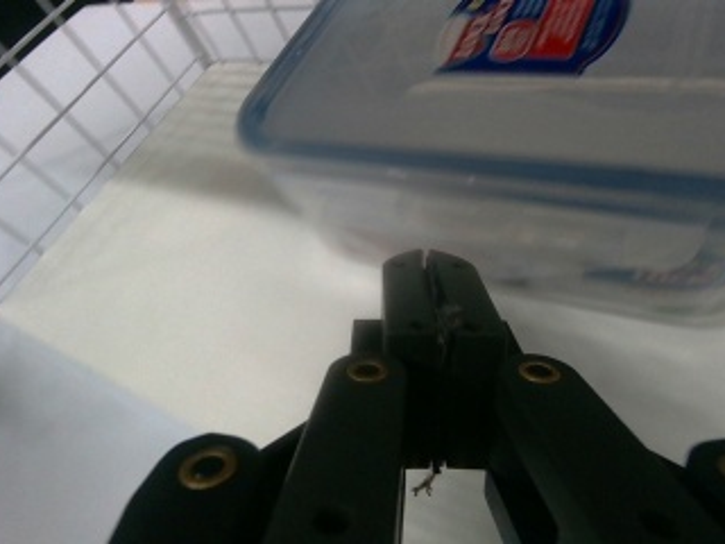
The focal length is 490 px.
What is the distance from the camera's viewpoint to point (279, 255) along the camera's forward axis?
6.50 inches

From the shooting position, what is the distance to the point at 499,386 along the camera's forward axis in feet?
0.232

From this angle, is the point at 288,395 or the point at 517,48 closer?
the point at 517,48

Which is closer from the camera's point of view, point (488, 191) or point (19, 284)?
point (488, 191)

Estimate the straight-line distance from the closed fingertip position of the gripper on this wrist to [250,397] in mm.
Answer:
58

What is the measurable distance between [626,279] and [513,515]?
5.2 centimetres

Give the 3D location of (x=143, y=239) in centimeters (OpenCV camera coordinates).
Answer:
(-8.5, -1.3, 19.3)

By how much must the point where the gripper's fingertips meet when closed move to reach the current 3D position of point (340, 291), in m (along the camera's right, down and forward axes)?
(-0.018, -0.001, 0.037)

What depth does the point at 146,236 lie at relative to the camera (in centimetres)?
19.4

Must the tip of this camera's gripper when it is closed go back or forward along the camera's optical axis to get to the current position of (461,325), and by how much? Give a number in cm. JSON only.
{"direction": "back", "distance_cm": 3.7}

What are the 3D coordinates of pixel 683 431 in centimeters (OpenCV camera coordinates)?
(6.7, 3.3, 10.0)

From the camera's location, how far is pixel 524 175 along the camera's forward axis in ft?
0.280

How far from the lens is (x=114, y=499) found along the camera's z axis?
15.0 centimetres

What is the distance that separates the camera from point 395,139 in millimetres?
100

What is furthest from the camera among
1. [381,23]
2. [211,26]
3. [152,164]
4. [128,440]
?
[211,26]

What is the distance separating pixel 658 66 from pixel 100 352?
0.572 ft

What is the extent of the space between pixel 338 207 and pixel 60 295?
0.140 m

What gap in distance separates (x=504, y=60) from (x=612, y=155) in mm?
36

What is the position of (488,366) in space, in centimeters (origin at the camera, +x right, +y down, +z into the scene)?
(1.9, 1.4, 7.5)

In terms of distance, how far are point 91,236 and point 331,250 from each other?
4.41 inches

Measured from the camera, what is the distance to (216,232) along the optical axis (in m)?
0.182

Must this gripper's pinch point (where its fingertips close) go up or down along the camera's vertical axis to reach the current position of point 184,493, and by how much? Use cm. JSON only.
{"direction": "down", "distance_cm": 1.7}

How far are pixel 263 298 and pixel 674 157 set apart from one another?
117 mm

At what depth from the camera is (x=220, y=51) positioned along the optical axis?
0.823 feet

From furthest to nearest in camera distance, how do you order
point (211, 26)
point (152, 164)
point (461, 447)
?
point (211, 26), point (152, 164), point (461, 447)

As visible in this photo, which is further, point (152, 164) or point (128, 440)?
point (152, 164)

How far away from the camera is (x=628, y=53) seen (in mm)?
91
